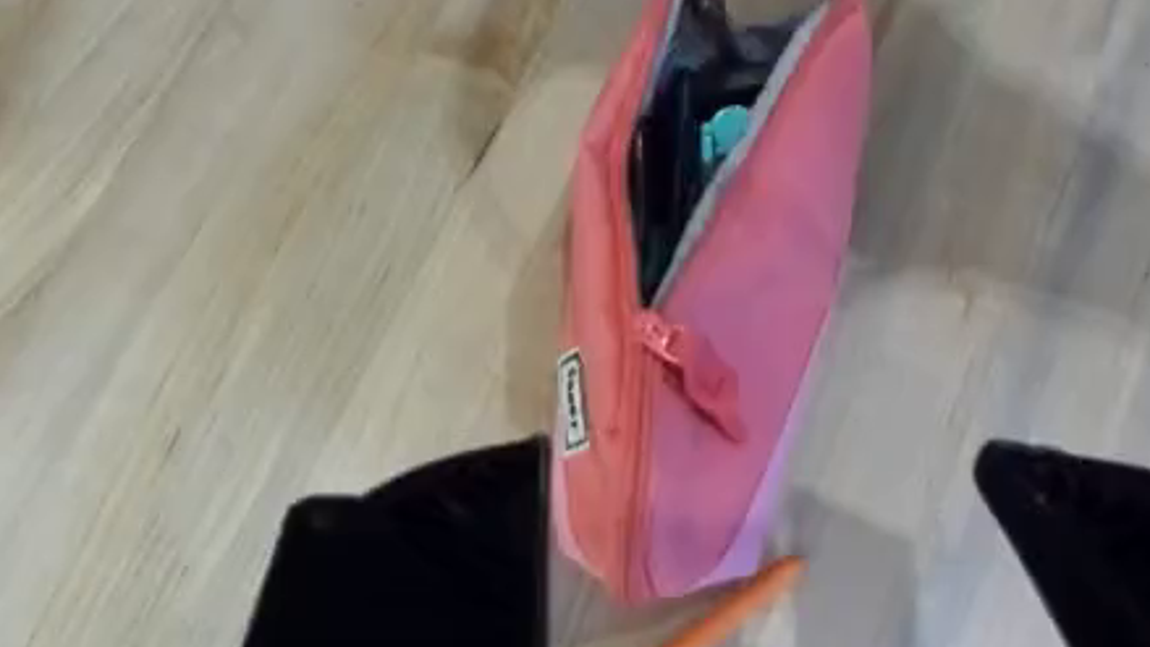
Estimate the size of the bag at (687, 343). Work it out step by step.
Real size ≈ 22.2 cm
Opposite edges: (645, 598), (739, 30)
Size in the image = √((739 - 645)² + (598 - 30)²) = 576 px
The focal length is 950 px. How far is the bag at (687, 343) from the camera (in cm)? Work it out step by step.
Distance = focal length × real size / size in the image = 950 × 22.2 / 576 = 36.6 cm
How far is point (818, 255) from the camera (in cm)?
34.2
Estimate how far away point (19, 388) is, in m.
0.382
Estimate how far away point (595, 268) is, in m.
0.306
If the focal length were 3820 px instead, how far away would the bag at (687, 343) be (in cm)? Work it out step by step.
Distance = focal length × real size / size in the image = 3820 × 22.2 / 576 = 147.2 cm
